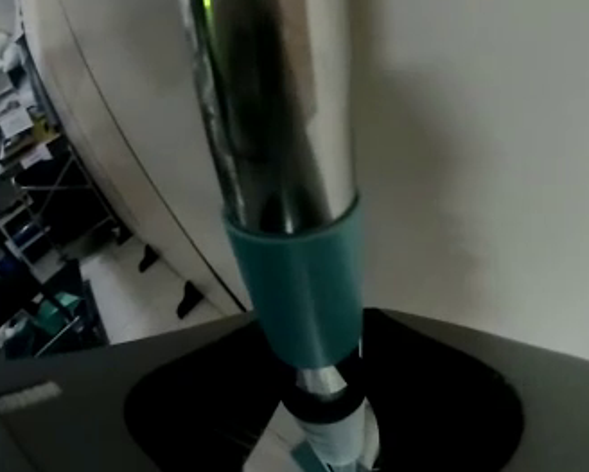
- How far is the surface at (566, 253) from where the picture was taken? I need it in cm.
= 8.3
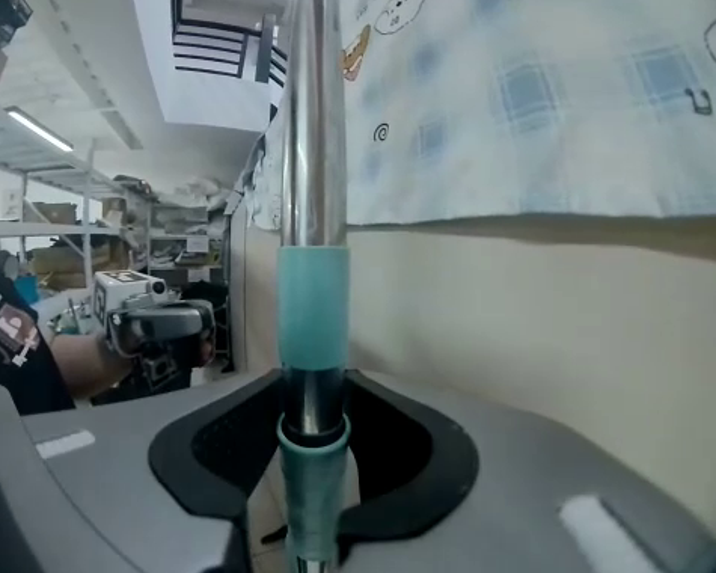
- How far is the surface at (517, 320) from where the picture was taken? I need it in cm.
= 13.1
